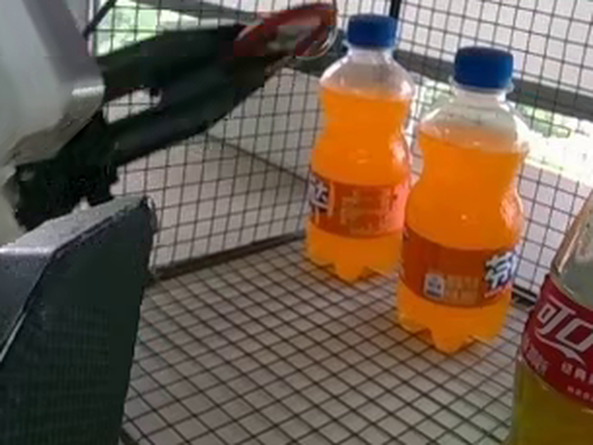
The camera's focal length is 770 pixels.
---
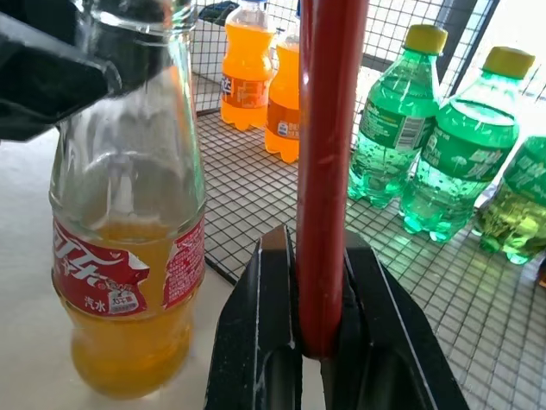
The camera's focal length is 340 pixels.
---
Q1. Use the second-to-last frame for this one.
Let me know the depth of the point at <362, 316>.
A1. I'd estimate 468 mm.

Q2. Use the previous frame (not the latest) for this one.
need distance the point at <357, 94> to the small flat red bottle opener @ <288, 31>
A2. Roughly 195 mm.

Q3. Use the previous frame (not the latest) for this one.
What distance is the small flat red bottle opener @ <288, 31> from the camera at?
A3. Around 252 mm.

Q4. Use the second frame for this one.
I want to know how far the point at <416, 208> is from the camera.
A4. Maybe 324 mm.

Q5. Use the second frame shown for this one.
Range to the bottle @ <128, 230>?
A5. Roughly 122 mm.

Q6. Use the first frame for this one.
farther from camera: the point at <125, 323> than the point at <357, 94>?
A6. nope

